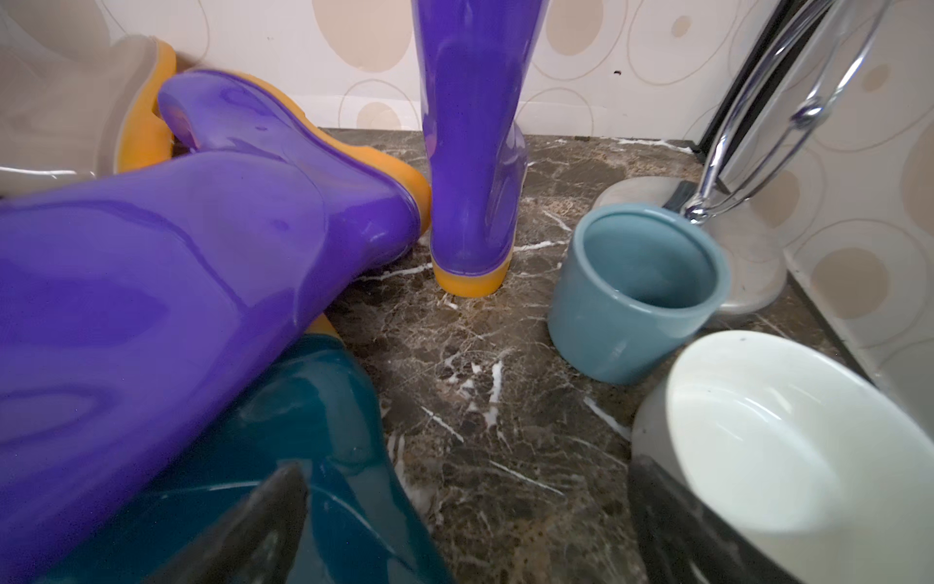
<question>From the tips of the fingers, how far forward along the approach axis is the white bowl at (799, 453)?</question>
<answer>0.053 m.</answer>
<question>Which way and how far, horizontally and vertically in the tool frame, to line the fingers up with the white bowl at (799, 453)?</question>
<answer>0.170 m right and 0.057 m down.</answer>
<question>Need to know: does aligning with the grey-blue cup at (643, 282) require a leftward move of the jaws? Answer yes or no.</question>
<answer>No.</answer>
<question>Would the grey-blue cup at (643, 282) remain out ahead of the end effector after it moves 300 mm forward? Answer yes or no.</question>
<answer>No.</answer>
